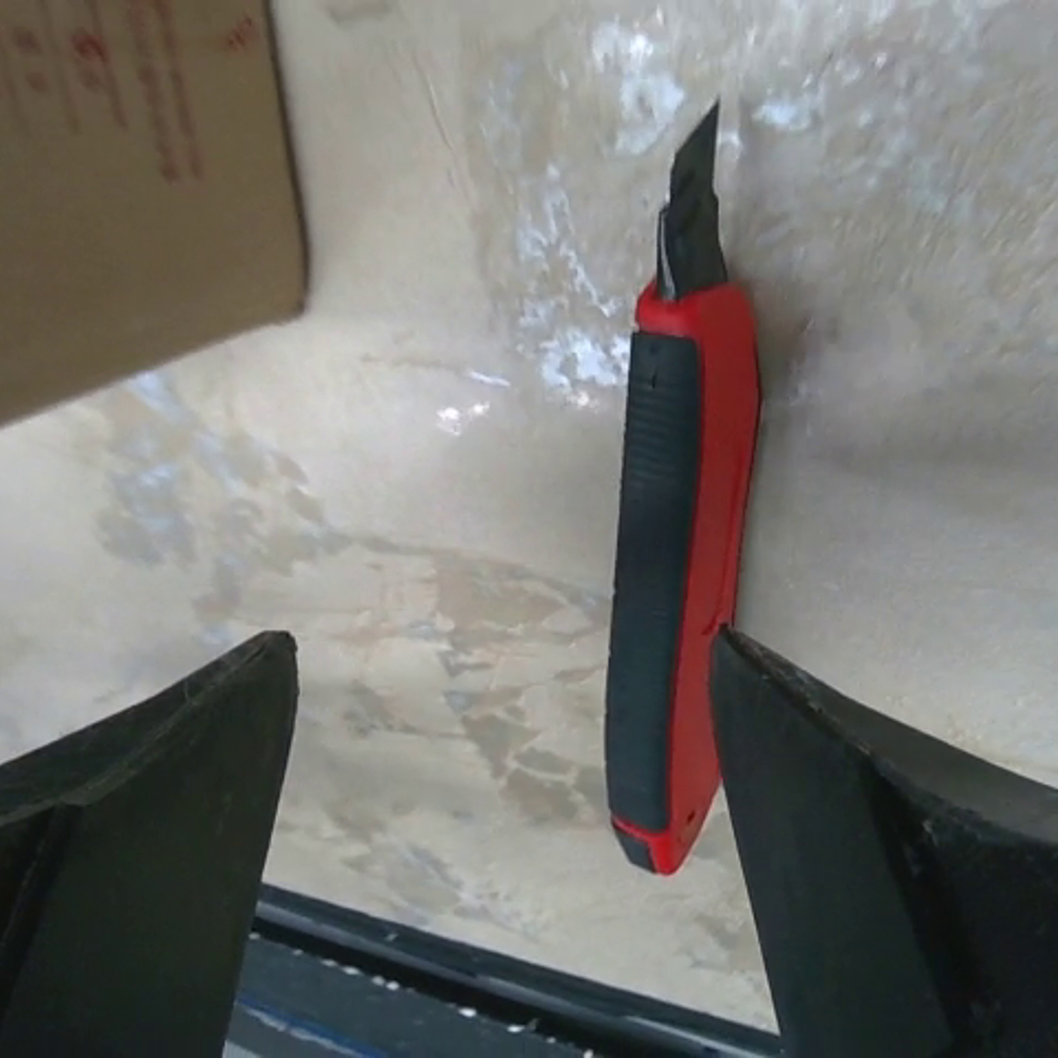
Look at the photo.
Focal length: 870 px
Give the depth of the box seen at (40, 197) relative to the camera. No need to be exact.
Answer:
about 16 centimetres
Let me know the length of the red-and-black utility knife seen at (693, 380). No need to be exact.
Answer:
about 17 centimetres
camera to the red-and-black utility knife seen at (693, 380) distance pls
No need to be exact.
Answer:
about 16 centimetres
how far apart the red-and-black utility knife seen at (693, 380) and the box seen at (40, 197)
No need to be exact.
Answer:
about 12 centimetres
